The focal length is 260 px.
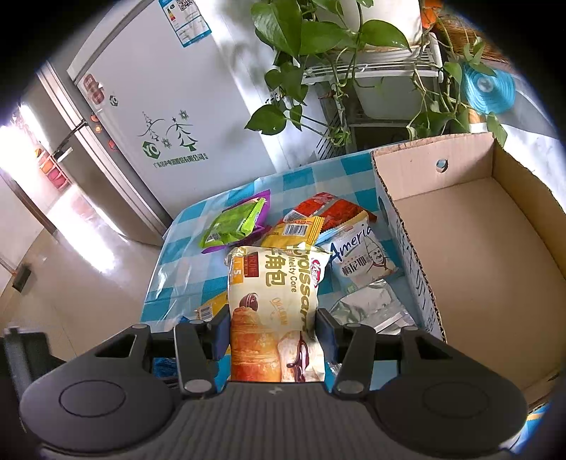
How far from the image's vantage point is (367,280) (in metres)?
0.246

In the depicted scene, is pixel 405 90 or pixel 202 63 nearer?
pixel 202 63

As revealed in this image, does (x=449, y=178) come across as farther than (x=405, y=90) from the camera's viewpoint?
No

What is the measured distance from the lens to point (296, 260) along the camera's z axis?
0.138 m

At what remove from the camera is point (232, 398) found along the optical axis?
5.1cm

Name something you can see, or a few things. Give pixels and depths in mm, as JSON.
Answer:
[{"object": "white fridge", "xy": [170, 134], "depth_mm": 509}, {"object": "white-and-blue packet", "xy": [361, 258], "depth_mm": 254}, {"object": "open cardboard box", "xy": [478, 241], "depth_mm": 227}, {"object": "cream croissant packet", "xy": [272, 280], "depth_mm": 131}]

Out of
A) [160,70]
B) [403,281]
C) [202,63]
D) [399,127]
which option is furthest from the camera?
[399,127]

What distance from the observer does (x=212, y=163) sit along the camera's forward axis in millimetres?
529

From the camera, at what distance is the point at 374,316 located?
0.209 meters

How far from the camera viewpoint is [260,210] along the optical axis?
334mm

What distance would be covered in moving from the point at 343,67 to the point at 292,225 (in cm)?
24.0

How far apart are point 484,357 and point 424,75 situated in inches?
12.97

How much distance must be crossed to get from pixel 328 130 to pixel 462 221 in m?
0.482

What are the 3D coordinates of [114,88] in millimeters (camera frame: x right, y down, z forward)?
(-370, -355, 446)

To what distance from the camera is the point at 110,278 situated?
1.000m

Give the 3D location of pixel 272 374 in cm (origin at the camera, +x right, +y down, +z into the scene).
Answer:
(-0.2, 6.1, 11.1)

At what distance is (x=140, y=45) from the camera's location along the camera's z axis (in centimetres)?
32.9

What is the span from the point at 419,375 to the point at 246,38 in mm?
474
